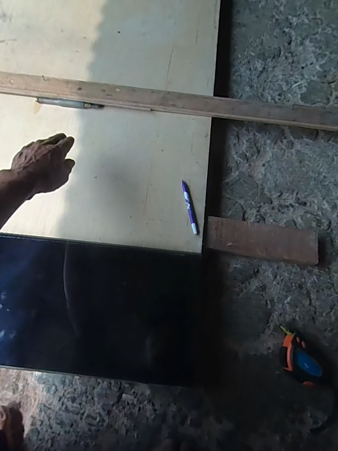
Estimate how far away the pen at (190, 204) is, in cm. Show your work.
Edge pixels: (183, 180), (196, 235)
Actual size across the view ≈ 12.5 cm
Size in pixels = √((196 - 183)² + (235 - 180)²) = 57 px
Focal length ≈ 250 px
Depth = focal length × actual size / size in pixels = 250 × 12.5 / 57 = 54.8 cm
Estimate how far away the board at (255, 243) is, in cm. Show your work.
Edge pixels: (206, 233), (318, 248)
Actual size across the view ≈ 25.3 cm
Size in pixels = √((318 - 206)² + (248 - 233)²) = 113 px
Depth = focal length × actual size / size in pixels = 250 × 25.3 / 113 = 56.0 cm
